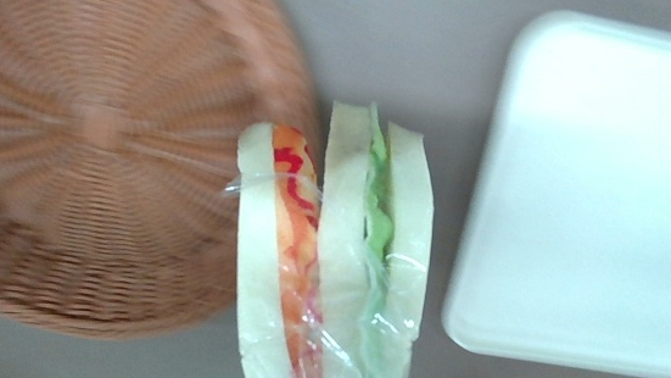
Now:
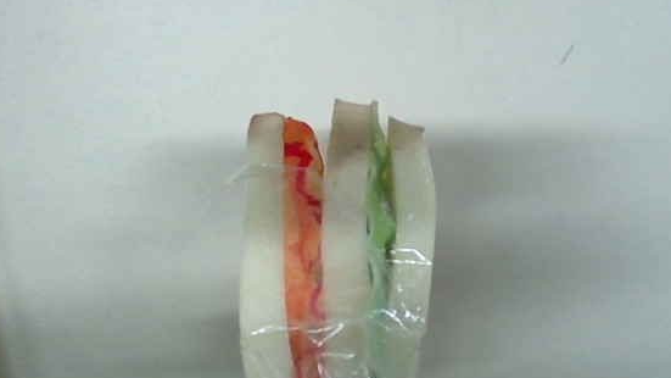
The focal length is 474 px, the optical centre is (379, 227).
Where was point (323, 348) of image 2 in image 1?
moved
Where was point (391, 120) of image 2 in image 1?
moved
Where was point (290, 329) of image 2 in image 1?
moved
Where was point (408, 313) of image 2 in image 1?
moved
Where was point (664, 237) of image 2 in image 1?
out of view
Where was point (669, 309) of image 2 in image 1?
out of view
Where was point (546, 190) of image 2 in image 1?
out of view
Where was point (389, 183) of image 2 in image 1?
moved
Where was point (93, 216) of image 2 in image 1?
[552, 186]
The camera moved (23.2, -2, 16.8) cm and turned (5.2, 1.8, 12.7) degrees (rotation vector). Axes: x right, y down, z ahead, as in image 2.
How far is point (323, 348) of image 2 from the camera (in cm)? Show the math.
Same point in image 1: it moved, so can't triangulate
Depth by eye ≈ 10.0 cm
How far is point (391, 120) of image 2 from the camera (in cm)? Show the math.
Same point in image 1: it moved, so can't triangulate
Depth by eye ≈ 11.7 cm
